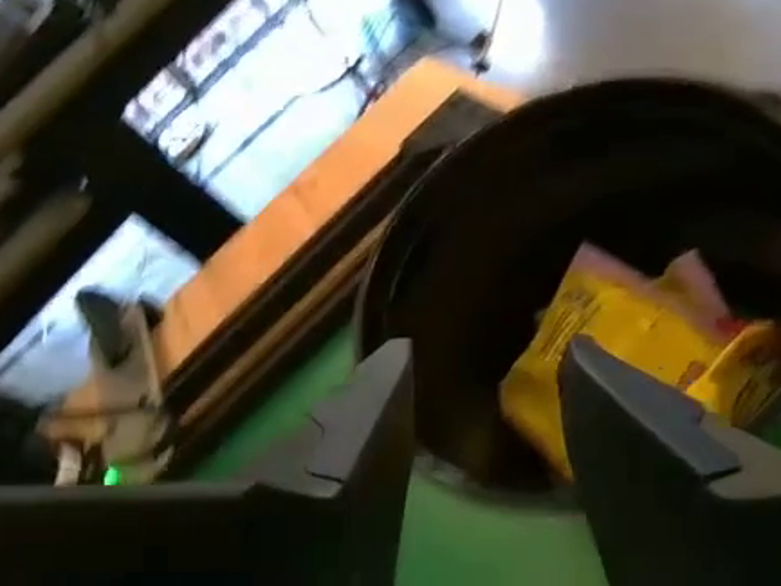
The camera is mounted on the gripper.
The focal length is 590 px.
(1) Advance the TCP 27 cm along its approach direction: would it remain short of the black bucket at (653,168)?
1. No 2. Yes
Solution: 1.
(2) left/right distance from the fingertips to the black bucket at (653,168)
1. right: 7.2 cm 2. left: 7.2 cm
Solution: 1.
